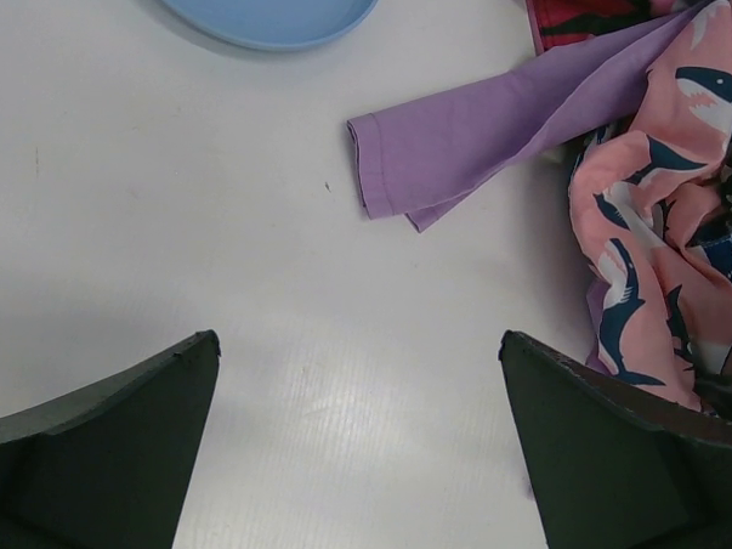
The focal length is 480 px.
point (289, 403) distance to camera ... 31 cm
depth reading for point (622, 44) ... 40 cm
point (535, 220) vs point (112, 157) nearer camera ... point (112, 157)
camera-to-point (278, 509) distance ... 30 cm
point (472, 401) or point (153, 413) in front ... point (153, 413)
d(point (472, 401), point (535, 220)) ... 16 cm
